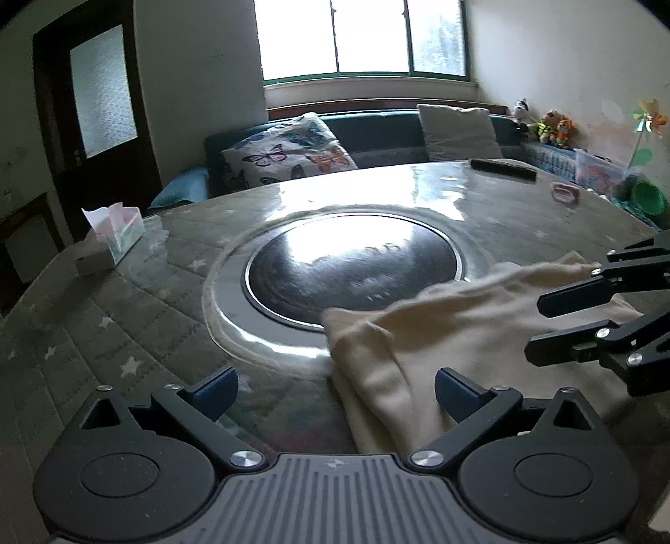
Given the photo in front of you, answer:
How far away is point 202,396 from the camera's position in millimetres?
106

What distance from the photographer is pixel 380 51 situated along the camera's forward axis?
2154mm

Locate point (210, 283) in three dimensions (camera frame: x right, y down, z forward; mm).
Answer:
(-136, -12, 312)

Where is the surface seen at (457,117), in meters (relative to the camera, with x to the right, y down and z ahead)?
(0.800, -1.184, 1.730)

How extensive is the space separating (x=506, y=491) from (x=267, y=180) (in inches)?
60.06

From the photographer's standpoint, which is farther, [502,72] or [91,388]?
[502,72]

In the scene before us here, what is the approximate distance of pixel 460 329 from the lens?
19.8 cm

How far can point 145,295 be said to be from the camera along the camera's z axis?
0.307 metres

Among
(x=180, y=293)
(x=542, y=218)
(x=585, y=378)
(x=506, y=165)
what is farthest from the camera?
(x=506, y=165)

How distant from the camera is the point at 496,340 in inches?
7.27

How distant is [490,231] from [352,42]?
107.45 inches

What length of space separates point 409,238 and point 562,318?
204 mm

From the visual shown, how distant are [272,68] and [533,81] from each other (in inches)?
84.81

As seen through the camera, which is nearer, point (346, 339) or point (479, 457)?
point (479, 457)

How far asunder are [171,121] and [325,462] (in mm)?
2107

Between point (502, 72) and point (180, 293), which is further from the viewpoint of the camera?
point (502, 72)

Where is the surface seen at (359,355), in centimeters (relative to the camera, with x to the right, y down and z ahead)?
(1.3, 3.7, 18.5)

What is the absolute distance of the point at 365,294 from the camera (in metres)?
0.281

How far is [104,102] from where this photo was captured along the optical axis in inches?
58.64

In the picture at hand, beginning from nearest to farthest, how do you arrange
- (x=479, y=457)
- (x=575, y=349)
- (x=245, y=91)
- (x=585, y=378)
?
(x=479, y=457), (x=575, y=349), (x=585, y=378), (x=245, y=91)

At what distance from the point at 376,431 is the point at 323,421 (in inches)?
1.41

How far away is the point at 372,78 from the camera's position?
2.185 metres

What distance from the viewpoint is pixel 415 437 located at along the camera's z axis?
13.7 centimetres
